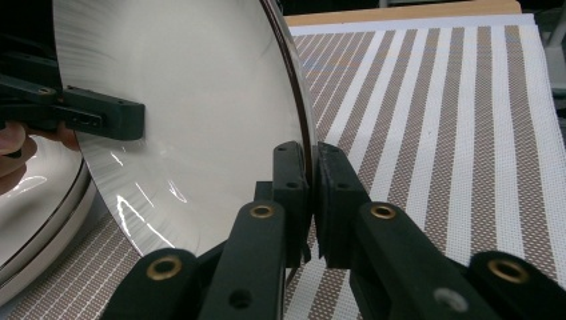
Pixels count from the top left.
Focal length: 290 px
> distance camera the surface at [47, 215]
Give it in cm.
23.9 centimeters from the camera.
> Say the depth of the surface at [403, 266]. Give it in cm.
About 5.3 centimeters.
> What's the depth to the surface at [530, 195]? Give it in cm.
Close to 15.7 centimeters.
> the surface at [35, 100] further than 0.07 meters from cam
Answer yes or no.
Yes
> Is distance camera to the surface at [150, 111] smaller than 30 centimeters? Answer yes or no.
Yes
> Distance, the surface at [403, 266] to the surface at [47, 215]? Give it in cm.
I'd say 28.8 centimeters.
